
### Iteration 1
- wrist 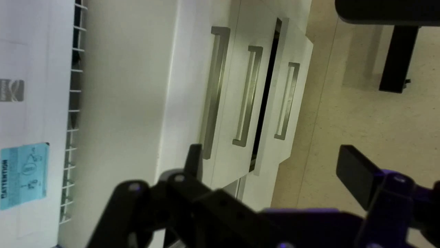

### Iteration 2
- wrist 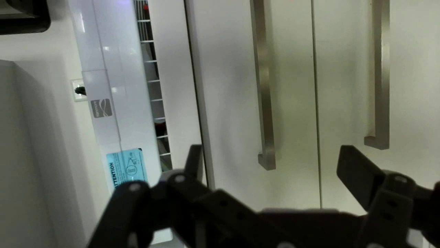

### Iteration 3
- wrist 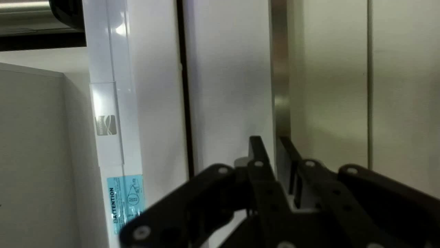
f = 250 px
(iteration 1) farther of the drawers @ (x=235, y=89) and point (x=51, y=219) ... drawers @ (x=235, y=89)
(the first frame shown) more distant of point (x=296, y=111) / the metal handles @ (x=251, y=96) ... point (x=296, y=111)
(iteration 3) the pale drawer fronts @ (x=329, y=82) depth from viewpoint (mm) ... 209
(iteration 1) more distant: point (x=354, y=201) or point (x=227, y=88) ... point (x=354, y=201)
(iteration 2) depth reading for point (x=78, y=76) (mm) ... 806
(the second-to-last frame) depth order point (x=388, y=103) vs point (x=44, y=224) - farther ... point (x=44, y=224)
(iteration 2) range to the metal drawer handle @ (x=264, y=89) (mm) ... 290
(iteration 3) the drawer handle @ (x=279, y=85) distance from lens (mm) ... 199
